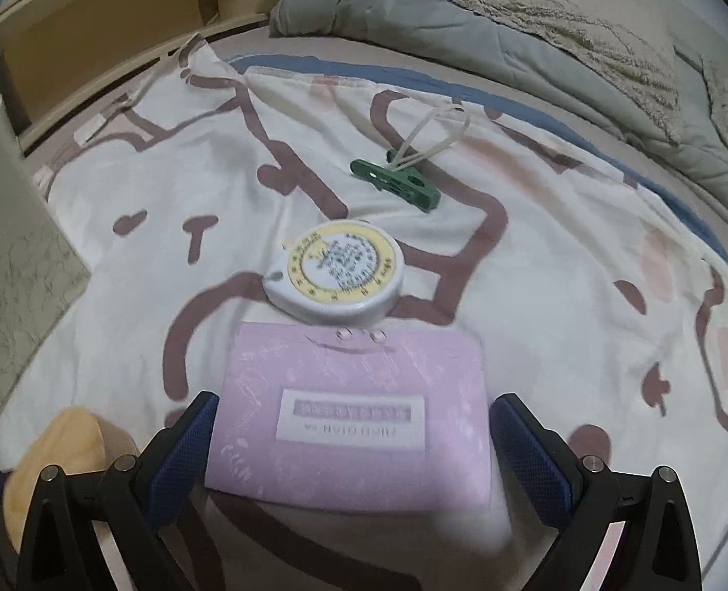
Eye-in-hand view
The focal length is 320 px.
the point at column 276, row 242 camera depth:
5.6 inches
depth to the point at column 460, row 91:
9.0 inches
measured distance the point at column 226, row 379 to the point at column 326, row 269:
2.3 inches
